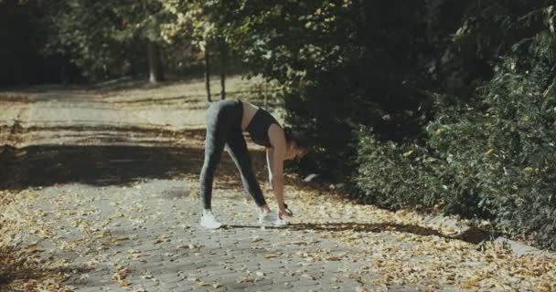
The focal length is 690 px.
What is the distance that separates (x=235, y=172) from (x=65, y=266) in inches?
284

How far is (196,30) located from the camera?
53.1 ft

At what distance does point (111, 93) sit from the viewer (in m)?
42.4

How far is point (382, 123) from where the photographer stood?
11.1 meters

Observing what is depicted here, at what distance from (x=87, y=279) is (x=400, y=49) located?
293 inches

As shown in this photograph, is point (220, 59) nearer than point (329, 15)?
No

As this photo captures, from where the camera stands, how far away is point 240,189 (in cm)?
1148

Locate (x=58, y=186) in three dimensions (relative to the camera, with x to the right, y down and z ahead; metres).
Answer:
(-3.64, 0.68, 11.40)

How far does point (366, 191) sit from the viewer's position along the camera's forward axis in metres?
10.3

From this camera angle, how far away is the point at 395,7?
1180 centimetres

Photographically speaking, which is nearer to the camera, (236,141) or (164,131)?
(236,141)

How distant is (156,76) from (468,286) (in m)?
39.3

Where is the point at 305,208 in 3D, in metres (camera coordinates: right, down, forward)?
(0.40, 0.89, 9.76)

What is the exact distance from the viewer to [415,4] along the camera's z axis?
11508mm

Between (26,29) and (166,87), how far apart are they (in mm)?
20463

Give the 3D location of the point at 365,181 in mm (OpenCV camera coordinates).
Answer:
(1309, 528, 10273)

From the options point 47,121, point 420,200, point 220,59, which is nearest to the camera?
point 420,200

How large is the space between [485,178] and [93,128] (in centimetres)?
1594

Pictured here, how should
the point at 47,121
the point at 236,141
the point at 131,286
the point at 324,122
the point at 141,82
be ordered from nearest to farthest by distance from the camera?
the point at 131,286
the point at 236,141
the point at 324,122
the point at 47,121
the point at 141,82

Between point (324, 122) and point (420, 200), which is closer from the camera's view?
point (420, 200)

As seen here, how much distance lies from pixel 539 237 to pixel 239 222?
3.44 meters

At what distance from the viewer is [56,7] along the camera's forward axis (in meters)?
33.9

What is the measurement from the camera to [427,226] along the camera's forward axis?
8555 millimetres
